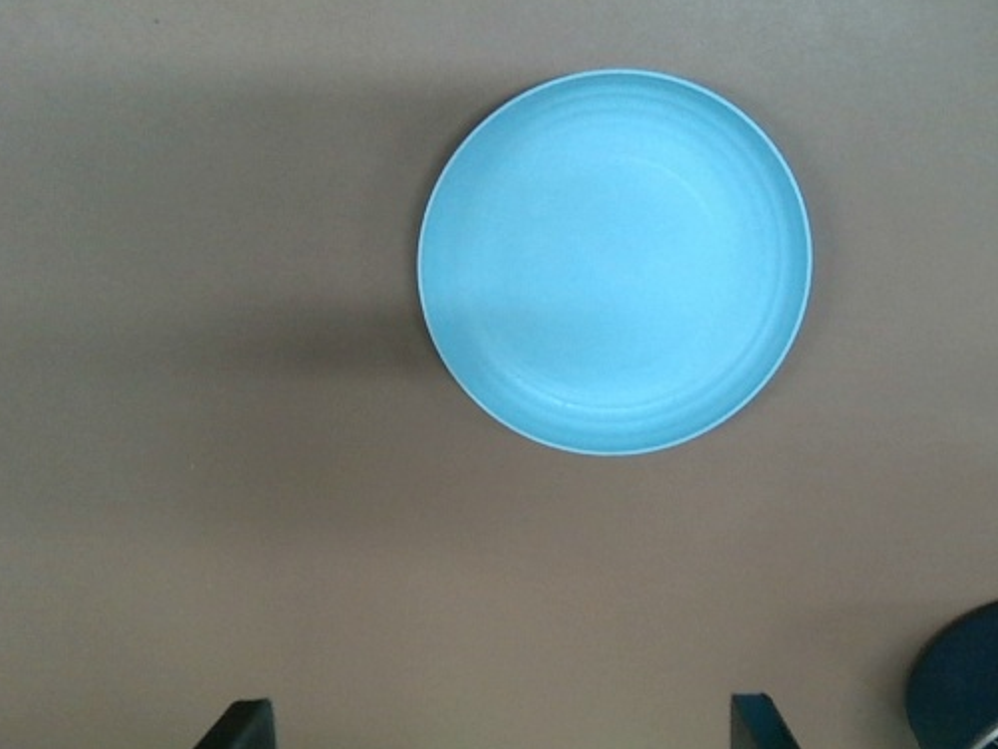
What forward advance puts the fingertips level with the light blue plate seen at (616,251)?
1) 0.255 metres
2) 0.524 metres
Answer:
1) 0.255 metres
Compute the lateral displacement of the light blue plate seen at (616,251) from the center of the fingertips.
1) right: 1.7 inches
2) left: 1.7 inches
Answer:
1) right: 1.7 inches
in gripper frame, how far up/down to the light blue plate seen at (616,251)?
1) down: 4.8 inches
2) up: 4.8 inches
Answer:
2) up: 4.8 inches
